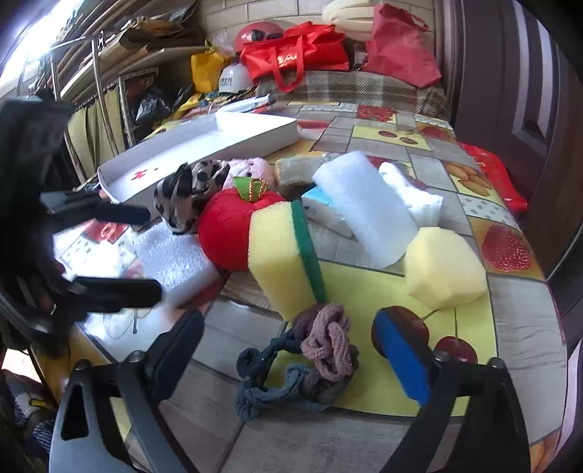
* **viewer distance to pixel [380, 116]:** 18.8 inches
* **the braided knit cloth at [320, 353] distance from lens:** 3.4 inches
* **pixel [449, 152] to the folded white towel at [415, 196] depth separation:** 6.5 inches
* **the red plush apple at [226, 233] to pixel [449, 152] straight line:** 17.4 inches
